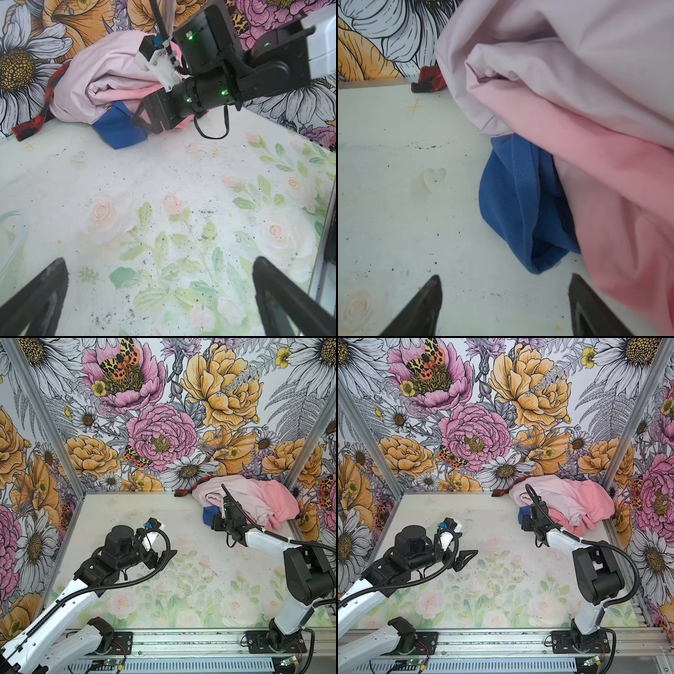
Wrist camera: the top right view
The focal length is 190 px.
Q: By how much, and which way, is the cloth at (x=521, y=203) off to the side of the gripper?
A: 0.5 inches to the right.
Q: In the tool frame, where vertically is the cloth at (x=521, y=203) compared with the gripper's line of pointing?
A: 0.3 inches up.
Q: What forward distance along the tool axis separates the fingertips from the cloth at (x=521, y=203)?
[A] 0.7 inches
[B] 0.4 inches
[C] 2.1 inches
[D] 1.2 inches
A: C
